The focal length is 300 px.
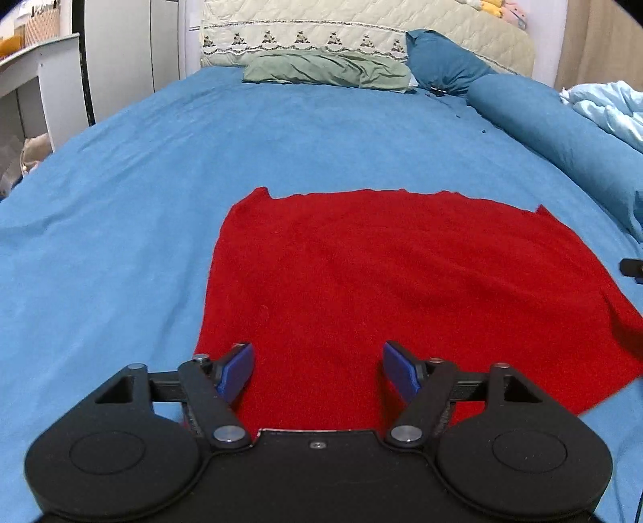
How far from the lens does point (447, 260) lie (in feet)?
0.696

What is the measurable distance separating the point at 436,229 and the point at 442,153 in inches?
12.31

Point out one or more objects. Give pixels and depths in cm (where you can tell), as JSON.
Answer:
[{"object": "pale green pillow", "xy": [325, 70], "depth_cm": 88.9}, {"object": "lighter blue blanket", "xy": [611, 108]}, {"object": "blue bedsheet", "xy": [160, 168], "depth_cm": 34.7}, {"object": "dark teal pillow", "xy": [442, 61], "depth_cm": 102.9}, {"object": "red knitted garment", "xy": [402, 273], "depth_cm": 20.0}, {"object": "cream quilted headboard cover", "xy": [305, 28], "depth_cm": 106.2}]

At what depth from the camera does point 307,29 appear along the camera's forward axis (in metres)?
1.064

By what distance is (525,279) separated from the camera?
21.1 centimetres

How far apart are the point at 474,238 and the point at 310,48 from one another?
4.486ft

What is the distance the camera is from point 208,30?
1.035 m

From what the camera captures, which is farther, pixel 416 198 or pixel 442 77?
pixel 442 77

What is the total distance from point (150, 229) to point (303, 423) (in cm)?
22.5

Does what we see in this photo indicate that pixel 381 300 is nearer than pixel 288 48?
Yes

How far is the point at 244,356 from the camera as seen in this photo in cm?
12.3

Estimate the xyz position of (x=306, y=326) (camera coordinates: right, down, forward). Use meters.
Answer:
(-0.008, 0.031, 0.168)

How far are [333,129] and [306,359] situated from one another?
46.2cm

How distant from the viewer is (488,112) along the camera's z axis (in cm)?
78.9

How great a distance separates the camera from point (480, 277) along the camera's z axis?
193mm

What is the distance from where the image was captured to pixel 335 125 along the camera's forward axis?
524mm

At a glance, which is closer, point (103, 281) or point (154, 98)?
point (103, 281)

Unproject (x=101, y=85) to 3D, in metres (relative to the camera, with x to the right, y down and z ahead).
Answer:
(-0.715, -0.607, 0.632)
